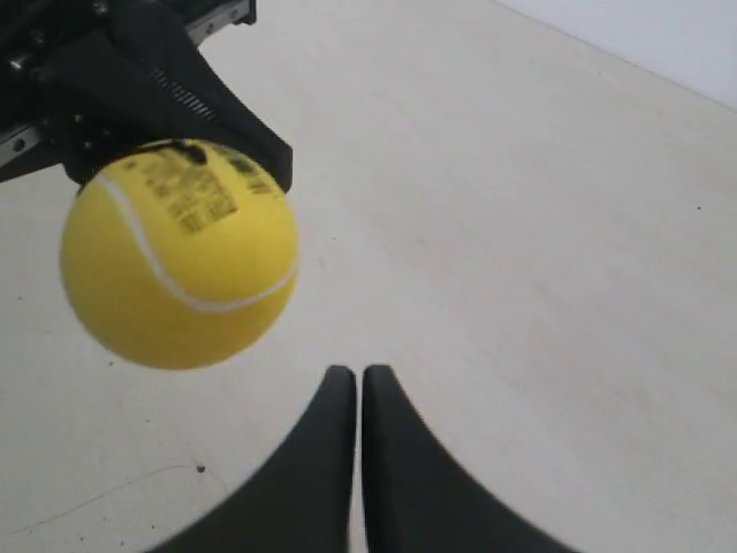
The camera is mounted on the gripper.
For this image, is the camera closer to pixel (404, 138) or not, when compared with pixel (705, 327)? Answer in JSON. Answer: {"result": false}
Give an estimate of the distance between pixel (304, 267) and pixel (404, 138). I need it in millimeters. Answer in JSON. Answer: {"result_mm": 170}
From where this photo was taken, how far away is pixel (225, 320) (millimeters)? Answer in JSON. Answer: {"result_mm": 126}
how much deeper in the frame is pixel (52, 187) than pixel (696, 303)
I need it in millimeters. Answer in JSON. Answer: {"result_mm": 96}
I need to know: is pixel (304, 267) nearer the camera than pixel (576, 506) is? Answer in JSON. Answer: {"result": false}
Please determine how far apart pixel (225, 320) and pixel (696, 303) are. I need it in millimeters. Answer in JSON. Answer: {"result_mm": 297}
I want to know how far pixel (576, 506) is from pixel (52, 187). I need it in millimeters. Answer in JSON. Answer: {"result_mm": 399}
